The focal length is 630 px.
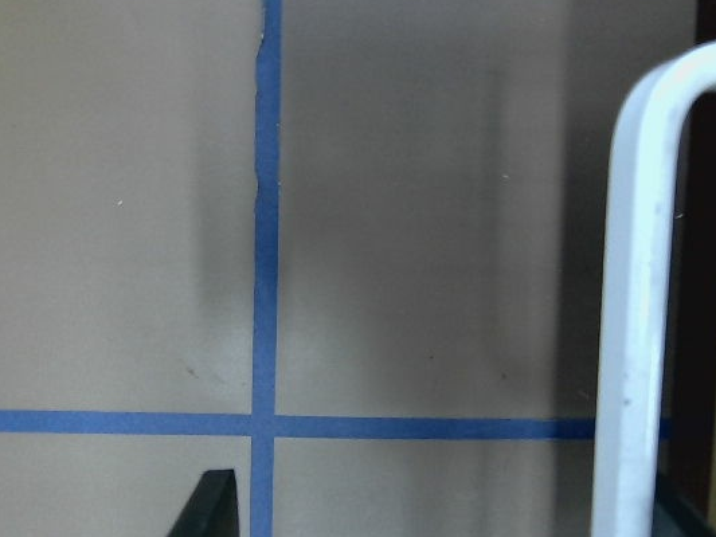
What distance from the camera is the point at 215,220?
0.267m

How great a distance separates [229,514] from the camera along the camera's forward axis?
13.1 centimetres

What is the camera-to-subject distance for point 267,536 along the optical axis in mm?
286

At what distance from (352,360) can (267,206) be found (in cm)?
7.7

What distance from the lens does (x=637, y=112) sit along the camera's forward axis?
0.135m

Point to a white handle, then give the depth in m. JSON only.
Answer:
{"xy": [636, 336], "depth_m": 0.127}

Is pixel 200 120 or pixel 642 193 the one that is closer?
pixel 642 193

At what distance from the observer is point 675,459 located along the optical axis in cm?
28.9

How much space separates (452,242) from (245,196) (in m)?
0.090

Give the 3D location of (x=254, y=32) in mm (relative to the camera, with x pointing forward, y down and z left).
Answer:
(258, -96, 42)

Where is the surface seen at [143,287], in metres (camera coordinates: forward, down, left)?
(0.269, 0.008, 0.091)

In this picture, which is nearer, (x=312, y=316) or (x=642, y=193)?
(x=642, y=193)

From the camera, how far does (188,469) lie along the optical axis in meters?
0.280

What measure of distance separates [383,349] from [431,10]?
145 millimetres

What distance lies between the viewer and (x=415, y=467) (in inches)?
11.22

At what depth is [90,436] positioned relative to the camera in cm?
27.6

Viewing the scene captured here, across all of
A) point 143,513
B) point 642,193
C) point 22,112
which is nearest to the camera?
point 642,193

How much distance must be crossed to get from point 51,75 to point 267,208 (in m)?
0.100
